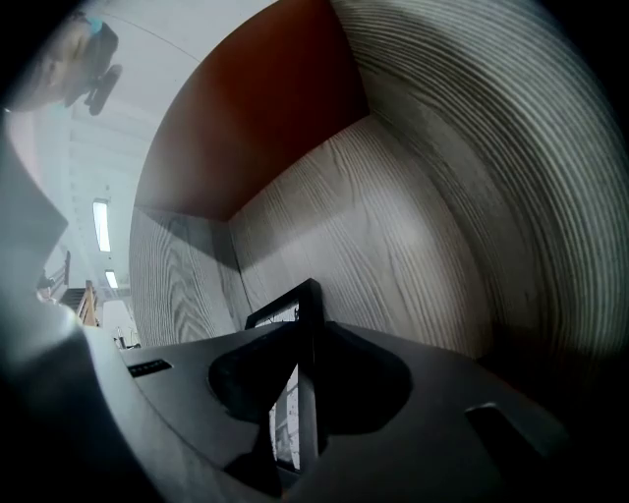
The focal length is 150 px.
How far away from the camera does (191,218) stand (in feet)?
0.56

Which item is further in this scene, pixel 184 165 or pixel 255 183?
pixel 255 183

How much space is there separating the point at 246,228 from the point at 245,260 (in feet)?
0.15

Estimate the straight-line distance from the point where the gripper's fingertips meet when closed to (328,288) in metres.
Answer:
0.05

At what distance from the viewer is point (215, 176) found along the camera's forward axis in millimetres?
139

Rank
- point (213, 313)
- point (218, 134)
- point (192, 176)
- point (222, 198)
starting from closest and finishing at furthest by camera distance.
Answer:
point (218, 134), point (192, 176), point (213, 313), point (222, 198)

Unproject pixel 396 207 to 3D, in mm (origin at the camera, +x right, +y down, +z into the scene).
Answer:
(74, -37, 121)

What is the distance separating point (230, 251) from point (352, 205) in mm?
185

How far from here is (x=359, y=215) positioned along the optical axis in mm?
136

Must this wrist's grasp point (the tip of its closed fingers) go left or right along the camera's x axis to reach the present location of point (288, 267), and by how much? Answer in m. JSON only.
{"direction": "left", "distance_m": 0.022}

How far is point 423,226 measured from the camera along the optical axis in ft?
0.36

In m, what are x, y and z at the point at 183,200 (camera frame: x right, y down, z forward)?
(-0.160, -0.059, 0.143)

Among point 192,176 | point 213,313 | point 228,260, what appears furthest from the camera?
point 228,260

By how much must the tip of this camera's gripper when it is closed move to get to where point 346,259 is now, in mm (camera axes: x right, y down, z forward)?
(38, -43, 33)

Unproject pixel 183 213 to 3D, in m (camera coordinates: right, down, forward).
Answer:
(-0.175, -0.048, 0.159)

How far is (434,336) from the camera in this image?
0.325ft

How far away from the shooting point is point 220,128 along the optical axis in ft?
0.31

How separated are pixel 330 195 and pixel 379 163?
0.06 meters

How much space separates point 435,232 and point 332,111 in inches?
5.97

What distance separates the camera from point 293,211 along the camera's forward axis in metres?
0.17

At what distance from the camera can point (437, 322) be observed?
0.326 ft

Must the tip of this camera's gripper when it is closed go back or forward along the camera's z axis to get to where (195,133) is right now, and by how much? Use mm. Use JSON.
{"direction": "back", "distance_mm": 21}

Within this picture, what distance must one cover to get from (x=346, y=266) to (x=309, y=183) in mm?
101

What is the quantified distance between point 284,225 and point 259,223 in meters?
0.04

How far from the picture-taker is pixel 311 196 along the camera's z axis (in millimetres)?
159

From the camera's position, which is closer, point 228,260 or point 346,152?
point 346,152
